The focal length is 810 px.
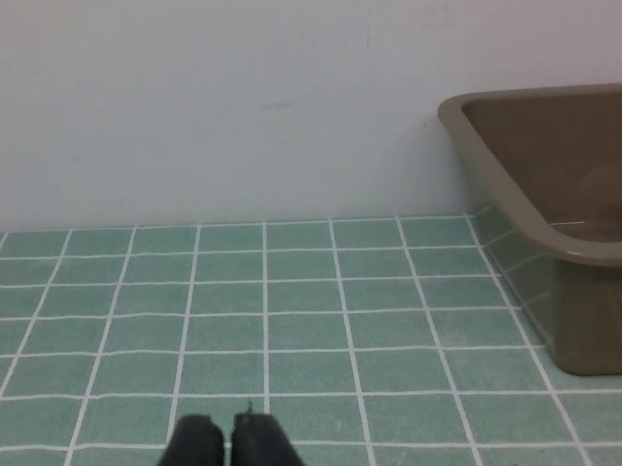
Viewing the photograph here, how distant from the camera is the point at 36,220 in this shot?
0.59 m

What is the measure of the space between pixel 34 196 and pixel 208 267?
146 mm

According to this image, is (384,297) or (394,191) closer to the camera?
(384,297)

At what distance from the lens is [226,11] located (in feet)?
1.75

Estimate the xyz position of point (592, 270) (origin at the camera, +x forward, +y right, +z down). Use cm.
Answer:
(40.2, 13.1, 1.8)

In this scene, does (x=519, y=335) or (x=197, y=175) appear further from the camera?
(x=197, y=175)

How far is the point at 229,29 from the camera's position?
1.772 ft

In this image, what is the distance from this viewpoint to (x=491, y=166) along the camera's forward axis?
1.557ft

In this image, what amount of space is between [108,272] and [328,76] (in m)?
0.20

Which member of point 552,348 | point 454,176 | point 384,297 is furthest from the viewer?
point 454,176

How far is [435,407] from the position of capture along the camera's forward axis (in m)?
0.43

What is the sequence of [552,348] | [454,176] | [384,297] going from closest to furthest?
[552,348], [384,297], [454,176]

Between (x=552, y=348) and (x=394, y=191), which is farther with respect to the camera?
(x=394, y=191)

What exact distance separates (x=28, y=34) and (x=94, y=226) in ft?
0.48

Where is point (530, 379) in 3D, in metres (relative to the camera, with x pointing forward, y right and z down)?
(0.453, 0.117, 0.079)

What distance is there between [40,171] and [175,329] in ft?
0.59

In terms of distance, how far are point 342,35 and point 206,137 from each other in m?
0.12

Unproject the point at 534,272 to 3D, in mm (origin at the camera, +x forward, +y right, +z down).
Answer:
(454, 118, 21)

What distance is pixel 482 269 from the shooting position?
56.0 cm

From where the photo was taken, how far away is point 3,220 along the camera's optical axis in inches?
23.29

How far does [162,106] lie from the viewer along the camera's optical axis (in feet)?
1.84

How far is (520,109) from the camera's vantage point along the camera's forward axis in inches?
22.33

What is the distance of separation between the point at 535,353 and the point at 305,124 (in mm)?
220
